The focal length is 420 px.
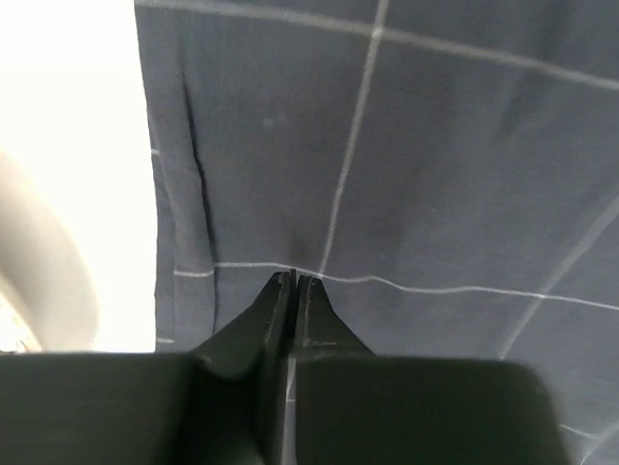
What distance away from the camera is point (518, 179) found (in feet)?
0.476

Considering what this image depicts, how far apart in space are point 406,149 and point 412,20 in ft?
0.127

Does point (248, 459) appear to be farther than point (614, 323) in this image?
No

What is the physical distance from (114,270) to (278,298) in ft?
0.276

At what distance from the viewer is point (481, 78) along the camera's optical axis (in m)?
0.125

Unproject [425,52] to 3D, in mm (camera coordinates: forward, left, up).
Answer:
(121, -34, 52)

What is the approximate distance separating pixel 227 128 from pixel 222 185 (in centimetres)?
2.0

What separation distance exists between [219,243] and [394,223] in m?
0.066

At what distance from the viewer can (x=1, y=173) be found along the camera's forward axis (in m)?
0.140

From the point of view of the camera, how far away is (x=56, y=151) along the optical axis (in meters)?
0.136

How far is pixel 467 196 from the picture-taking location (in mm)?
148

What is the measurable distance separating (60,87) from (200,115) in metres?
0.042

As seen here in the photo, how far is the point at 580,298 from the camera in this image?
0.178 metres

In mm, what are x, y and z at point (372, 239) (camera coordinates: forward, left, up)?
(158, -24, -3)

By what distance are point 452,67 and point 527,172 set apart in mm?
49

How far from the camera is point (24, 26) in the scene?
0.115m

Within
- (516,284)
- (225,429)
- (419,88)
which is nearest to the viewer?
(225,429)

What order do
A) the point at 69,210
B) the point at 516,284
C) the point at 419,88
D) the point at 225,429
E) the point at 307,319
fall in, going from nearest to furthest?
the point at 225,429, the point at 307,319, the point at 419,88, the point at 69,210, the point at 516,284

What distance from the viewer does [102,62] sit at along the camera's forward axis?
0.396ft

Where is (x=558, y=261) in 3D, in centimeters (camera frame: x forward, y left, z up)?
(16.6, -10.1, -1.2)

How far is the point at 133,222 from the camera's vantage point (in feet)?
0.501

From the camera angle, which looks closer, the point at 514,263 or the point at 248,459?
the point at 248,459

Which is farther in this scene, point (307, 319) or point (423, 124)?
point (423, 124)
